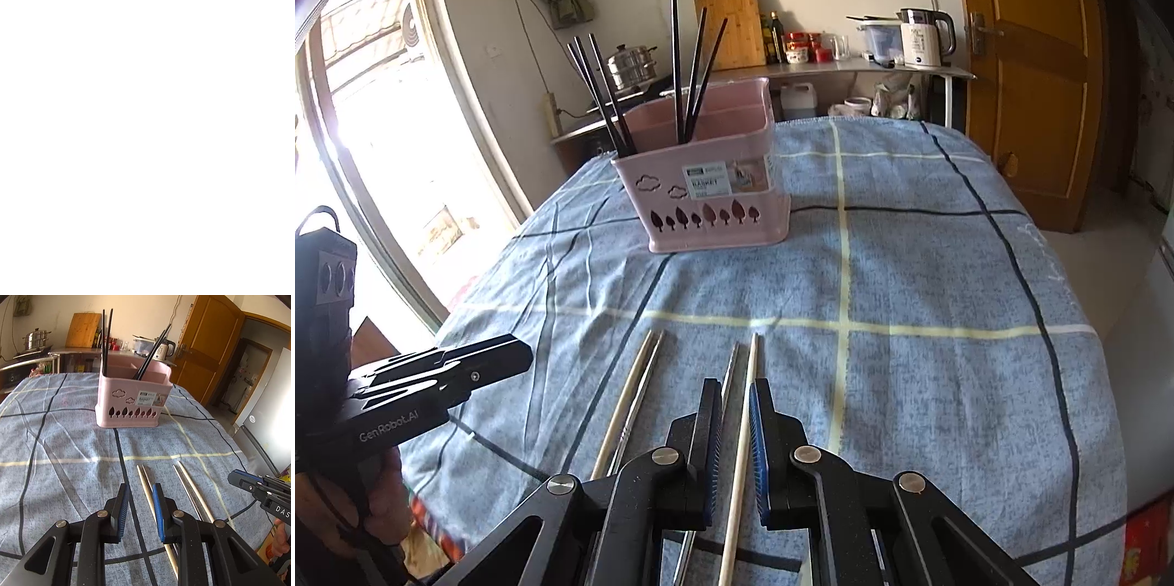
> How far does the camera sit from the surface at (248, 399)? (Unit: centimetres) Return JSON.
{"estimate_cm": 214.0}
> Work out how far the pink utensil basket located at (132, 400) is from the camera's viewpoint. (Unit: centimetres) Return JSON.
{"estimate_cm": 26.5}
> Which would the camera see as farther away: the surface at (66, 468) or the wooden door located at (208, 344)? Return JSON.
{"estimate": "wooden door located at (208, 344)"}
